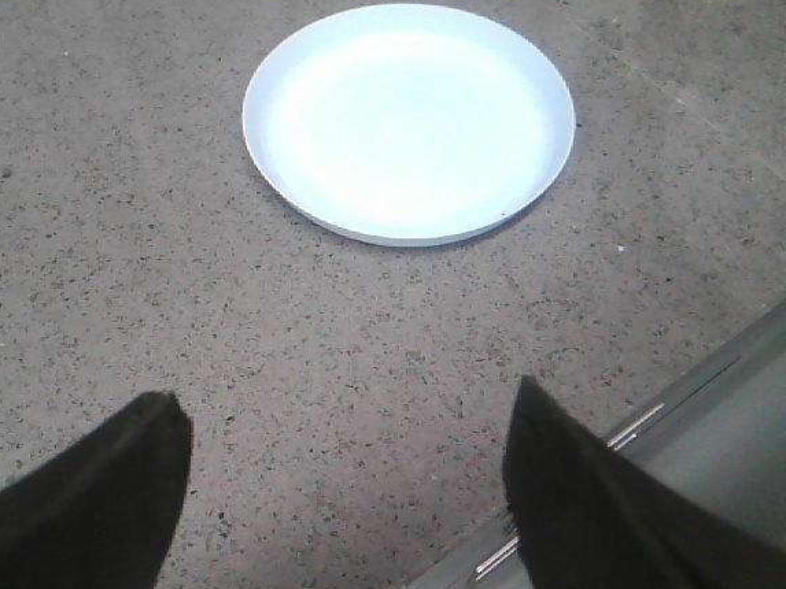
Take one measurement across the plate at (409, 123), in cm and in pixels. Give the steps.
True size ~ 18.2 cm
Edges: (243, 125), (574, 125)
Size in the image = 574 - 243 = 331 px
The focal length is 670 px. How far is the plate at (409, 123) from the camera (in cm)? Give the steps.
Distance from the camera = focal length * true size / size in the image = 670 * 18.2 / 331 = 36.8 cm
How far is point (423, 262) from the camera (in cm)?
33.8
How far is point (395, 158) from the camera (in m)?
0.375
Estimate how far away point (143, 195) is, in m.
0.369
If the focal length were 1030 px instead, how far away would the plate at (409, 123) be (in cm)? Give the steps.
Distance from the camera = focal length * true size / size in the image = 1030 * 18.2 / 331 = 56.6 cm
